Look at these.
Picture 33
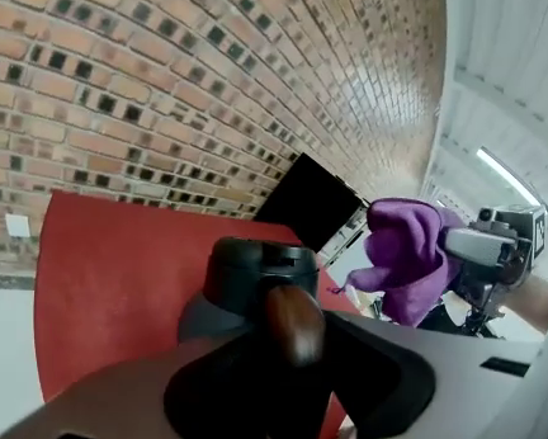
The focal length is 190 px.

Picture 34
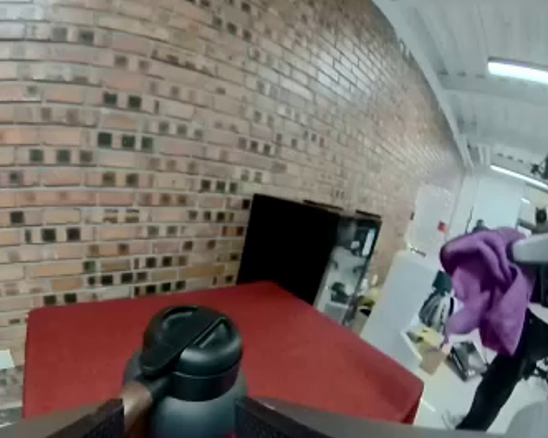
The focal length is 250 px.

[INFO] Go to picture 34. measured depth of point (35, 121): 473 mm
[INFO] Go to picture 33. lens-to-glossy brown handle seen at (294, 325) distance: 86 mm
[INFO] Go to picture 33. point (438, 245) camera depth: 151 mm
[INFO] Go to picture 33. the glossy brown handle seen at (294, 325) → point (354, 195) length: 745 mm
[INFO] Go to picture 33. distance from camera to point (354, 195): 742 mm
